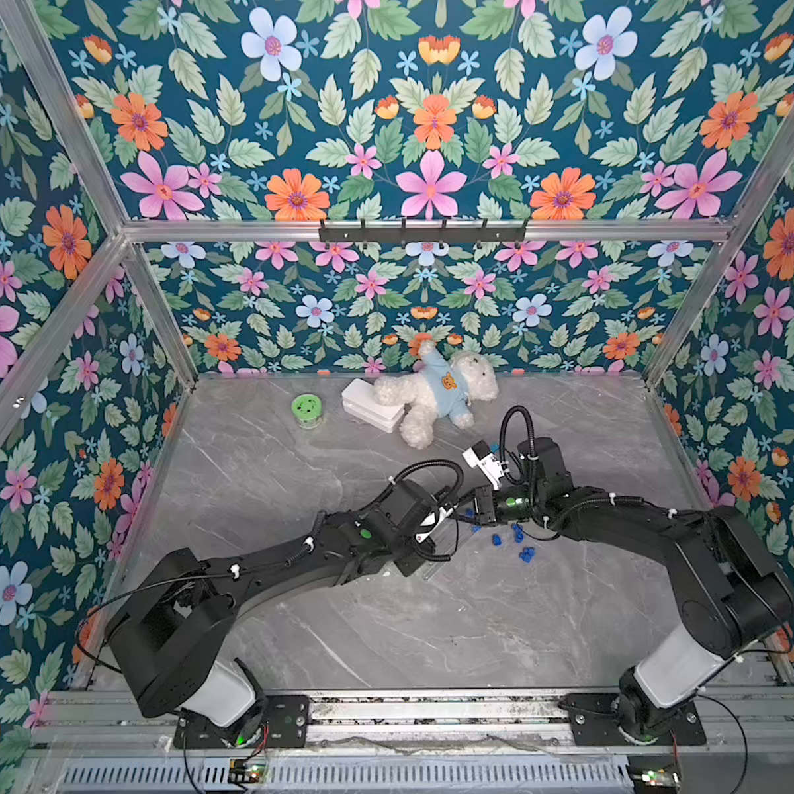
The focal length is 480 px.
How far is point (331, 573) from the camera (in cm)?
56.8
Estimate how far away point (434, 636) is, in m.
0.84
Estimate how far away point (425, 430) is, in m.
1.04
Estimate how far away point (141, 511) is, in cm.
104.7
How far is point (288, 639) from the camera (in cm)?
84.0
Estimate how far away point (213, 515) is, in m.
0.99
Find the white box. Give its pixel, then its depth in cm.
(360, 400), 111.7 cm
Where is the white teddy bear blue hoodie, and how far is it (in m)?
(439, 387), 1.093 m
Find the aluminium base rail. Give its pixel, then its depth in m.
(69, 720), 0.769 m
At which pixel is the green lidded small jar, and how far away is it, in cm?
(307, 407), 109.8 cm
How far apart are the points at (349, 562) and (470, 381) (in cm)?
63.1
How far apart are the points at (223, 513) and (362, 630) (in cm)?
37.4
